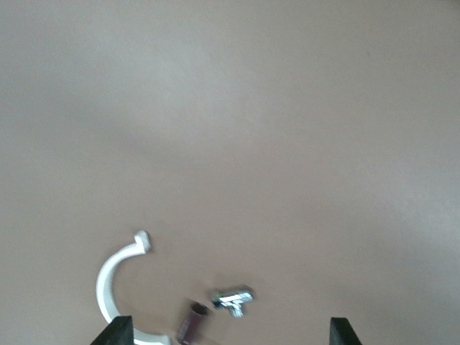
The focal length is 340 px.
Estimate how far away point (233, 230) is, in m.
0.496
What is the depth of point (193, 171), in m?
0.487
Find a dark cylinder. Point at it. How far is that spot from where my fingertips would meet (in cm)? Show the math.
Where the fingertips would meet: at (231, 336), depth ~ 16.4 cm
Dark cylinder: at (189, 329), depth ~ 50.3 cm
Ahead = object depth - fingertip depth = 50.3 - 16.4 = 33.9 cm
Right of the fingertips ~ -8.4 cm
Down from the fingertips ~ 11.8 cm
Distance = sqrt(ahead**2 + right**2 + down**2) = sqrt(33.9**2 + (-8.4)**2 + 11.8**2) = 36.9 cm
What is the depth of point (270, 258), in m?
0.498
